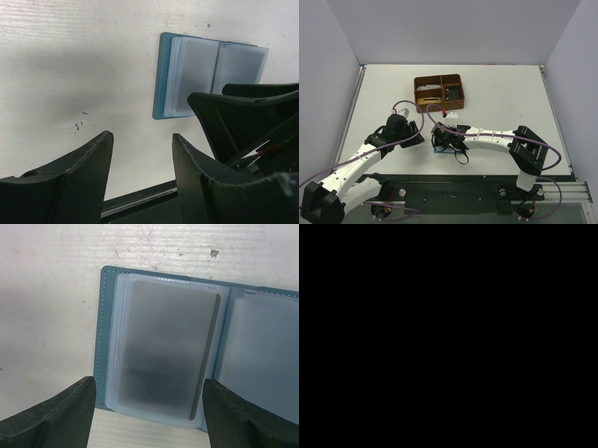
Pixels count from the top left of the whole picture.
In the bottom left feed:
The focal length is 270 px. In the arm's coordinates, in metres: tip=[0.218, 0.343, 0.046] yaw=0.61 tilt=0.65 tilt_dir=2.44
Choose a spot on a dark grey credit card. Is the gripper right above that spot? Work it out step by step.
Dark grey credit card: at (165, 346)
Spot straight below the gripper: (156, 370)
Gap right in the image ≈ 0.006 m
Gap up in the image ≈ 0.016 m
Image right, in the arm's axes = (cos(yaw), sin(yaw)) = (cos(0.61), sin(0.61)) = (0.820, 0.573)
Image up, in the arm's axes = (-sin(yaw), cos(yaw)) = (-0.573, 0.820)
Move = gap right × image right + gap up × image up = 0.006 × (0.820, 0.573) + 0.016 × (-0.573, 0.820) = (-0.004, 0.017) m
New position = tip + move = (0.218, 0.343) + (-0.004, 0.017) = (0.214, 0.360) m
Length of the move = √((-0.004)² + 0.017²) = 0.017 m
Lined up (within 0.02 m)? 0.017 < 0.02, so yes
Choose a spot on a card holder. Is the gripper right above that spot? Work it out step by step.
Card holder: at (288, 350)
Spot straight below the gripper: (156, 370)
Gap right in the image ≈ 0.075 m
Gap up in the image ≈ 0.021 m
Image right, in the arm's axes = (cos(yaw), sin(yaw)) = (cos(0.61), sin(0.61)) = (0.820, 0.573)
Image up, in the arm's axes = (-sin(yaw), cos(yaw)) = (-0.573, 0.820)
Move = gap right × image right + gap up × image up = 0.075 × (0.820, 0.573) + 0.021 × (-0.573, 0.820) = (0.049, 0.060) m
New position = tip + move = (0.218, 0.343) + (0.049, 0.060) = (0.267, 0.403) m
Length of the move = √(0.049² + 0.060²) = 0.077 m
Lined up (within 0.02 m)? 0.077 ≥ 0.02, so no
